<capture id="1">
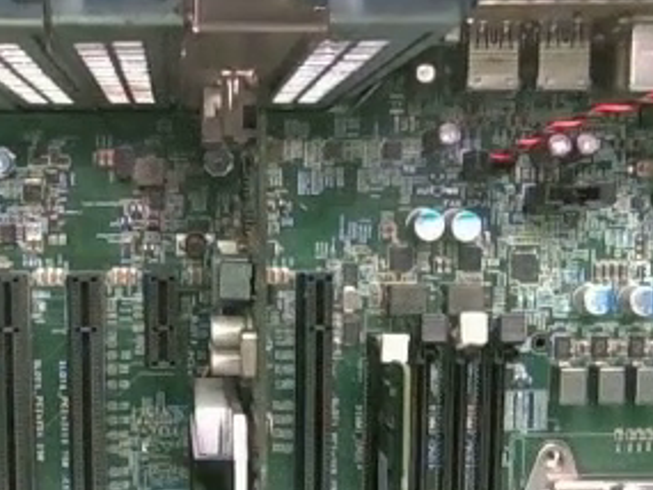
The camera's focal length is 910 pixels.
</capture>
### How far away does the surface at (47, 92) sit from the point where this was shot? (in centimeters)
20.0 centimeters.

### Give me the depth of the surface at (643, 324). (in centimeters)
26.1 centimeters.

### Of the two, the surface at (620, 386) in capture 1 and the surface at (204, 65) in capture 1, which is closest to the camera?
The surface at (204, 65) in capture 1.

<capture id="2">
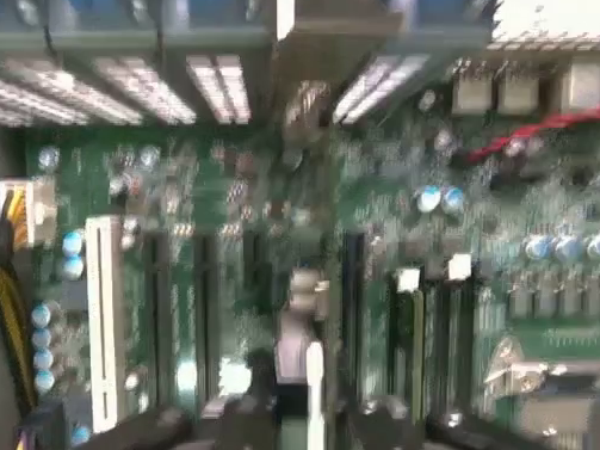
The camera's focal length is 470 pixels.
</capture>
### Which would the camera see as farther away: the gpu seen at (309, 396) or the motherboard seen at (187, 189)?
The motherboard.

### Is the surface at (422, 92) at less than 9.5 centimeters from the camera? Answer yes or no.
No.

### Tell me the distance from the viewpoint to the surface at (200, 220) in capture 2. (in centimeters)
19.3 centimeters.

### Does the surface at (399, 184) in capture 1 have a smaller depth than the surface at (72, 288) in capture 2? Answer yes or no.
No.

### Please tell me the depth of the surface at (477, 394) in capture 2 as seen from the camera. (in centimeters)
20.5 centimeters.

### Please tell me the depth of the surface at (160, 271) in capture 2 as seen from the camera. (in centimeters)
19.2 centimeters.

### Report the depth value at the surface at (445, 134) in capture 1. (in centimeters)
24.0 centimeters.

